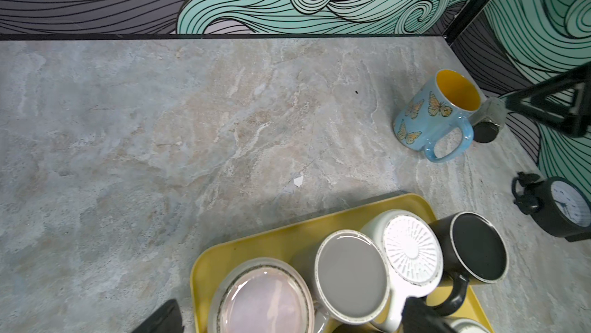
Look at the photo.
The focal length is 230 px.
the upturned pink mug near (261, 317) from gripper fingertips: 104 mm
